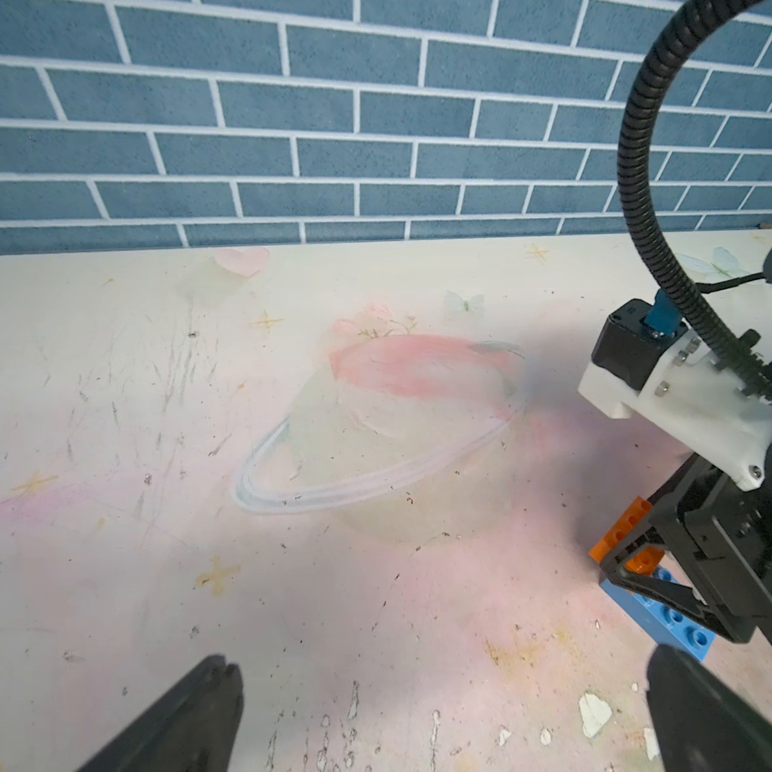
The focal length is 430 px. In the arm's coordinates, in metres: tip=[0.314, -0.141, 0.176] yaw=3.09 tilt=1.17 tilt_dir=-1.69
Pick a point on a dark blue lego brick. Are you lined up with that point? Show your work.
Dark blue lego brick: at (673, 631)
Spot straight below the gripper: (390, 741)
Error right in the picture: about 0.149 m
Error up in the picture: about 0.044 m
Picture right, in the arm's axes = (cos(yaw), sin(yaw)) = (cos(3.09), sin(3.09)) = (-0.999, 0.052)
Picture up, in the arm's axes = (-sin(yaw), cos(yaw)) = (-0.052, -0.999)
Move = error right * picture right + error up * picture up = 0.149 * (-0.999, 0.052) + 0.044 * (-0.052, -0.999) = (-0.151, -0.036) m
New position = tip + move = (0.314, -0.141) + (-0.151, -0.036) = (0.163, -0.177) m
Distance to move = sqrt((-0.151)^2 + (-0.036)^2) = 0.155 m
Lined up (within 0.02 m)? 0.155 >= 0.02, so no
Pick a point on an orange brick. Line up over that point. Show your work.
Orange brick: at (643, 564)
Spot straight below the gripper: (390, 741)
Error right in the picture: about 0.128 m
Error up in the picture: about 0.069 m
Picture right, in the arm's axes = (cos(yaw), sin(yaw)) = (cos(3.09), sin(3.09)) = (-0.999, 0.052)
Picture up, in the arm's axes = (-sin(yaw), cos(yaw)) = (-0.052, -0.999)
Move = error right * picture right + error up * picture up = 0.128 * (-0.999, 0.052) + 0.069 * (-0.052, -0.999) = (-0.131, -0.062) m
New position = tip + move = (0.314, -0.141) + (-0.131, -0.062) = (0.183, -0.203) m
Distance to move = sqrt((-0.131)^2 + (-0.062)^2) = 0.145 m
Lined up to begin with (within 0.02 m)? 0.145 >= 0.02, so no
